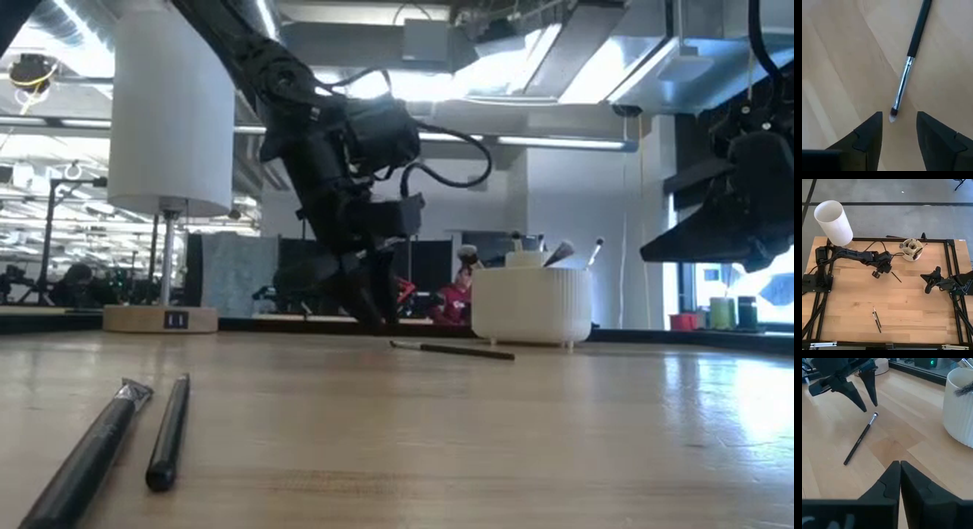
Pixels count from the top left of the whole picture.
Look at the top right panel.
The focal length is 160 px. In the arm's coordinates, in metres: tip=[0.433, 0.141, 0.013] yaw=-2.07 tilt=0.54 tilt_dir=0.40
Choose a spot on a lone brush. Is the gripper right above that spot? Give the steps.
Lone brush: pixel (910, 56)
Going straight down, the gripper lands at: (910, 114)
Error right in the picture ≈ 0.001 m
Error up in the picture ≈ 0.046 m
Picture right, in the arm's axes = (cos(yaw), sin(yaw)) = (cos(-2.07), sin(-2.07)) = (-0.479, -0.878)
Picture up, in the arm's axes = (-sin(yaw), cos(yaw)) = (0.878, -0.479)
Move = error right × picture right + error up × picture up = 0.001 × (-0.479, -0.878) + 0.046 × (0.878, -0.479) = (0.040, -0.023) m
Target = tip + move = (0.433, 0.141) + (0.040, -0.023) = (0.473, 0.118) m
Length of the move = √(0.040² + (-0.023)²) = 0.046 m
Lined up (within 0.02 m)? 0.046 ≥ 0.02, so no
